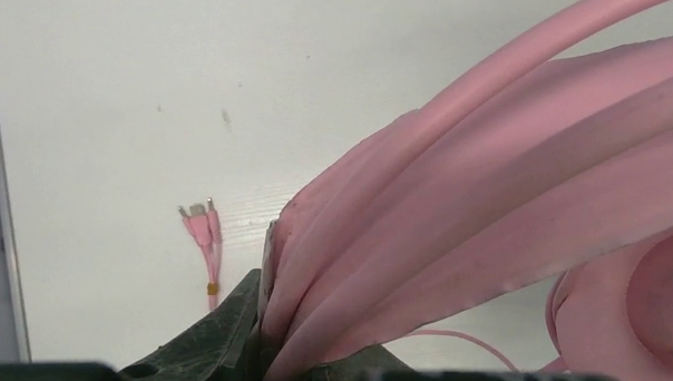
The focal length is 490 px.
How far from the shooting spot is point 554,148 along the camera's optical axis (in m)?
0.079

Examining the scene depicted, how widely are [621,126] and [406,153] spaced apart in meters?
0.033

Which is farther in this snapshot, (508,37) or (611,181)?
(508,37)

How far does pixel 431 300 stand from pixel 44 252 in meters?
0.546

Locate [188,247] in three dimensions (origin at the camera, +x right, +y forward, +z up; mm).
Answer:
(-154, 491, -60)

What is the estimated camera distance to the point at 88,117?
0.516 meters

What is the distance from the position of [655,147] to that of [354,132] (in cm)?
41.2

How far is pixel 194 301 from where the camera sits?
1.593 ft

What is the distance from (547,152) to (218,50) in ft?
1.564

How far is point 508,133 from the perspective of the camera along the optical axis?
0.280ft

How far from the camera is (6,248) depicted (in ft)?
1.690

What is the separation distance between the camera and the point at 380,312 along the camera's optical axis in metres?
0.084

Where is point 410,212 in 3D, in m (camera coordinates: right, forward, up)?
(0.013, 0.085, -0.004)

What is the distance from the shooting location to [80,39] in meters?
0.525

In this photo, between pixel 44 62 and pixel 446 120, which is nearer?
pixel 446 120

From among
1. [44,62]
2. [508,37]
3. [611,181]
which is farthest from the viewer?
[44,62]

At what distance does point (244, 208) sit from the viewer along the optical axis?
48.9 centimetres

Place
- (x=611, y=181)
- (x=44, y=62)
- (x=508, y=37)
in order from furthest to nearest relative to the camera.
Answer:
1. (x=44, y=62)
2. (x=508, y=37)
3. (x=611, y=181)

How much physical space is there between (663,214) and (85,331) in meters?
0.549

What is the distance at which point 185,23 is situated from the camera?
20.24 inches

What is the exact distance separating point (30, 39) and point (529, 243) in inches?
24.22

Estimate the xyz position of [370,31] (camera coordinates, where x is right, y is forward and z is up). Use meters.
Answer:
(0.032, 0.493, 0.156)

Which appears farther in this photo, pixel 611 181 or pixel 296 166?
pixel 296 166
